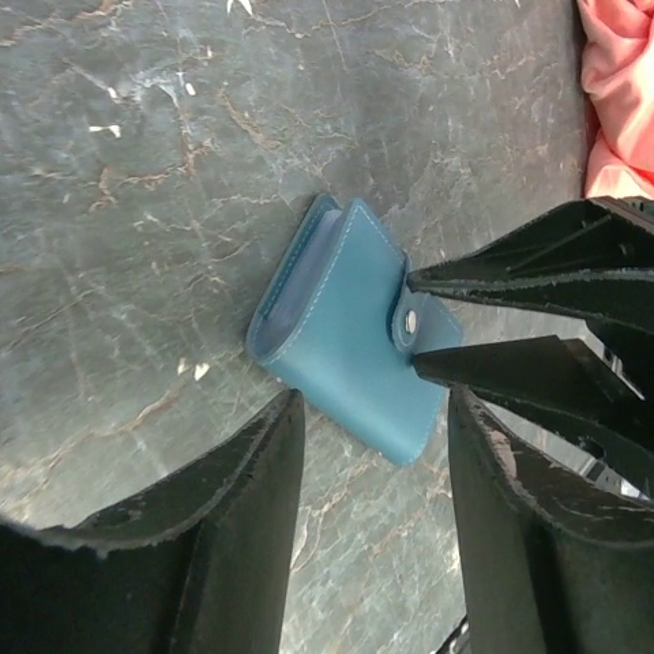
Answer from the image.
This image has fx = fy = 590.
Is the card holder @ (341, 327) to the gripper's left or to its right? Answer in a sentence.
Answer: In the photo, the card holder @ (341, 327) is found to the left of the gripper.
I need to line up with the pink cloth @ (642, 33). How far sideways? Answer in a sentence.
Answer: Lining my fingers up with the pink cloth @ (642, 33) takes a sideways move of 19.9 cm to the right.
